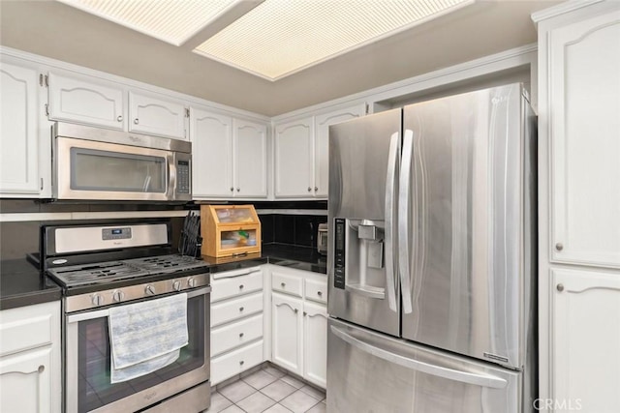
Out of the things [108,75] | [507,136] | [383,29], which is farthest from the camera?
[108,75]

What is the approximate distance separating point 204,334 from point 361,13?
6.49ft

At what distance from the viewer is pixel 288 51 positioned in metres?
1.70

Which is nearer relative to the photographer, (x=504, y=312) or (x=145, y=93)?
(x=504, y=312)

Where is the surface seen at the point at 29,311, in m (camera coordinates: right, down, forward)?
(-1.26, 0.47, 1.44)

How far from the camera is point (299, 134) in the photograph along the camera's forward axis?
2.74 m

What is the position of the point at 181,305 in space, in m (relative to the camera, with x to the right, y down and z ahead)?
(-0.75, 0.58, 1.88)

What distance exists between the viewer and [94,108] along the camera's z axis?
193 centimetres

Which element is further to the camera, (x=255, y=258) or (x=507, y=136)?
(x=255, y=258)

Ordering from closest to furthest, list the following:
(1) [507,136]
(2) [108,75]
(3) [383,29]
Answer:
(1) [507,136], (3) [383,29], (2) [108,75]

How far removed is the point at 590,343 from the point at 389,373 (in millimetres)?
805

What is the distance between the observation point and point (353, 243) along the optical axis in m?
1.69

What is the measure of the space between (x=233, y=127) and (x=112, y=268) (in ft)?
4.57

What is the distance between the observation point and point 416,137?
1419 millimetres

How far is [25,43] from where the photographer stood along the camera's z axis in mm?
1602

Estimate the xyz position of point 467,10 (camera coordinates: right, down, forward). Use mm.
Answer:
(655, -818, 1334)

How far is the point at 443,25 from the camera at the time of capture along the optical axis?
4.76 ft

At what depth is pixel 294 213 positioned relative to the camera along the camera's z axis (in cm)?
315

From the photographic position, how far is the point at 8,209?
184 centimetres

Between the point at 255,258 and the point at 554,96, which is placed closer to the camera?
the point at 554,96

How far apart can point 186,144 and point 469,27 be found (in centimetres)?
182

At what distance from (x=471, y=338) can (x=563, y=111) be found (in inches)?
39.2

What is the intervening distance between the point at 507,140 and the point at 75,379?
2.19 meters
